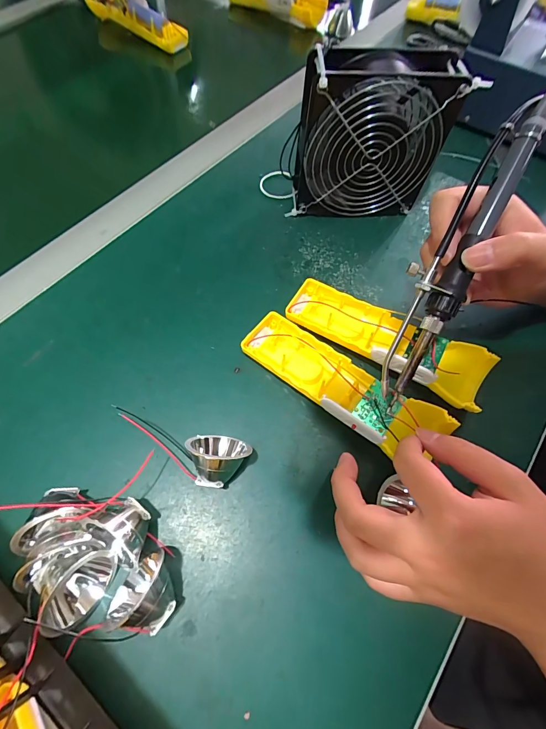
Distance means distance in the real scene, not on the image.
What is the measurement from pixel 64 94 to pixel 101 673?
1139 millimetres

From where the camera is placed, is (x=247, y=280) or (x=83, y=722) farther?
(x=247, y=280)

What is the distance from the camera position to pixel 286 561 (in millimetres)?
224

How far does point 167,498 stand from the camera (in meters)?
0.24

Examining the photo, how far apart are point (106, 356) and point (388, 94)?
0.29 m

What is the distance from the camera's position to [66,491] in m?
0.22

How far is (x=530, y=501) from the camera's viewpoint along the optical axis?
0.575 feet

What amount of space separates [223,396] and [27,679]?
0.19m

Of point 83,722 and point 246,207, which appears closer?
point 83,722

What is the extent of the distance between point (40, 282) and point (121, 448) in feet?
0.58

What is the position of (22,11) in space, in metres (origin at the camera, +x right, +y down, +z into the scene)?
(-0.398, -0.559, 0.539)

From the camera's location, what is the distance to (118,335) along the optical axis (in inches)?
11.37

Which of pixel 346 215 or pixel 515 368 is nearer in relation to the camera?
pixel 515 368

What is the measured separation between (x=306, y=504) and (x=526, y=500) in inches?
5.03

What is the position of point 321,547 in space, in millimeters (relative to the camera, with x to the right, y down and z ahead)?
(33, 122, 226)

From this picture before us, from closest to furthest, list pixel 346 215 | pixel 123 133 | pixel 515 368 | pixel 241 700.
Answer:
pixel 241 700 → pixel 515 368 → pixel 346 215 → pixel 123 133

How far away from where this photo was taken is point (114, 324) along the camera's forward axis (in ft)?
0.96

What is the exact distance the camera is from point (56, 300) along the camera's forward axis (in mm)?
298

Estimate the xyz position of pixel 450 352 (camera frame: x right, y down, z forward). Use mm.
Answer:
(142, -10, 271)

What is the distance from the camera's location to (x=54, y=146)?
105.4cm

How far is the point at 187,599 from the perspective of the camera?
212mm

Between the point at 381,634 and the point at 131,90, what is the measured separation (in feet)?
3.21

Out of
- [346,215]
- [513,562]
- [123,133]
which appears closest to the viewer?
[513,562]
